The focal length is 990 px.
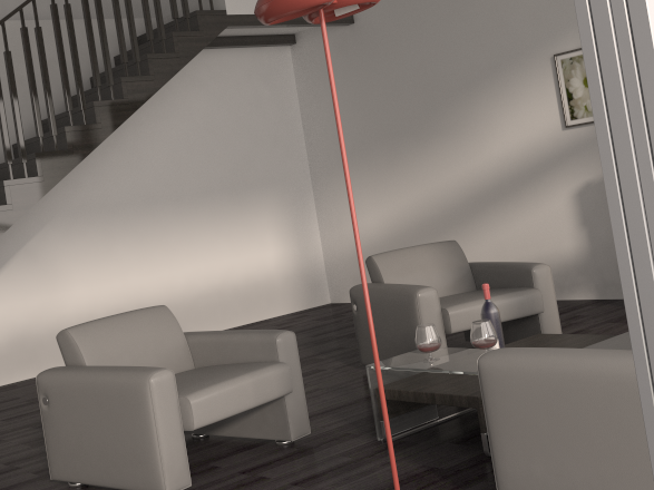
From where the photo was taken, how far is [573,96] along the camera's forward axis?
771cm

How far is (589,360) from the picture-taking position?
3127 mm

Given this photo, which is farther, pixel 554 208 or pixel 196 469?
pixel 554 208

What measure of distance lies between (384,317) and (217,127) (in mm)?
4074

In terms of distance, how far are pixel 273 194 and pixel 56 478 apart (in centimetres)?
557

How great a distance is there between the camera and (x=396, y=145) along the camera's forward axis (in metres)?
9.20

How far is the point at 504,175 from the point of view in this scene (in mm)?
8336

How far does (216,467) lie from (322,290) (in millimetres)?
5691

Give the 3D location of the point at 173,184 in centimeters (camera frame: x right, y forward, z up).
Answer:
(-143, 907, 56)

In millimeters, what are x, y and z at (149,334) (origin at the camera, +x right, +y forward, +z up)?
(-876, 4867, -443)

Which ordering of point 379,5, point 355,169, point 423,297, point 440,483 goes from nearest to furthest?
point 440,483 < point 423,297 < point 379,5 < point 355,169

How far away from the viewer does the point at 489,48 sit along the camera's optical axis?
8.23m

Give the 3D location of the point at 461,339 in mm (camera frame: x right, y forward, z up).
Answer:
(922, 6980, -643)

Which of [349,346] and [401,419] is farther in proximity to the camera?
[349,346]

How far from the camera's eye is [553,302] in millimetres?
5994

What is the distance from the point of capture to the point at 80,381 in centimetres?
432

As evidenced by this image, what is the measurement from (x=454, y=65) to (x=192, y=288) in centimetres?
311

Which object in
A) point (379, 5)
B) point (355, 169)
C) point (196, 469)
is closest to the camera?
point (196, 469)

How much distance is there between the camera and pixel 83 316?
8401 mm

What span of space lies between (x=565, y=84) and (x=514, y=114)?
1.80ft

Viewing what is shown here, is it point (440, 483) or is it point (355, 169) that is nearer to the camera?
point (440, 483)

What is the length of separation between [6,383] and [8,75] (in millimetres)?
2547

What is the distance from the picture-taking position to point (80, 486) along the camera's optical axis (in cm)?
453
